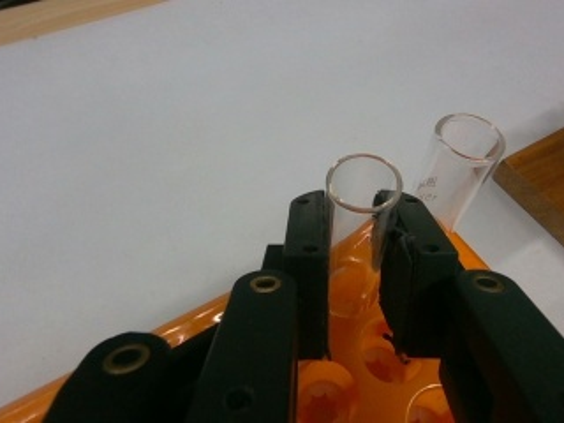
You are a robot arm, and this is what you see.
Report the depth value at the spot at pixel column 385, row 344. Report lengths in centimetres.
The depth is 10 cm.
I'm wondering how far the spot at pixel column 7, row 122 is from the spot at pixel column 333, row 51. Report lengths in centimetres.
Around 21 cm.
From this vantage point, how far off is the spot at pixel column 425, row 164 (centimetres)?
Approximately 9 cm.
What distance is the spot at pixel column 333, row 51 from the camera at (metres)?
0.27 m, roughly.
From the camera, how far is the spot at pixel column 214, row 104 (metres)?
About 0.24 m.
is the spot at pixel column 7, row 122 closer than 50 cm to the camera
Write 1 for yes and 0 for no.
1
